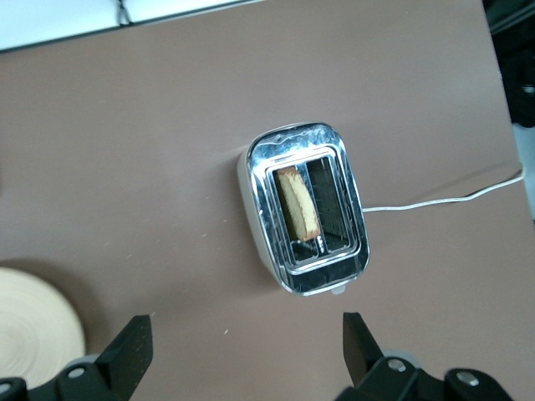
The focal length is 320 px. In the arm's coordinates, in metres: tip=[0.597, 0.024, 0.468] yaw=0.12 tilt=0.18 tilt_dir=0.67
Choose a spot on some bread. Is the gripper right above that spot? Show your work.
Bread: pixel (296, 200)
Going straight down, the gripper lands at: (224, 228)
Gap right in the image ~ 0.089 m
Gap up in the image ~ 0.056 m
Image right, in the arm's axes = (cos(yaw), sin(yaw)) = (cos(0.12), sin(0.12)) = (0.993, 0.120)
Image up, in the arm's axes = (-sin(yaw), cos(yaw)) = (-0.120, 0.993)
Move = gap right * image right + gap up * image up = 0.089 * (0.993, 0.120) + 0.056 * (-0.120, 0.993) = (0.082, 0.066) m
Target = tip + move = (0.597, 0.024) + (0.082, 0.066) = (0.679, 0.090) m
Distance to move = sqrt(0.082**2 + 0.066**2) = 0.105 m
Lined up (within 0.02 m)? 0.105 >= 0.02, so no
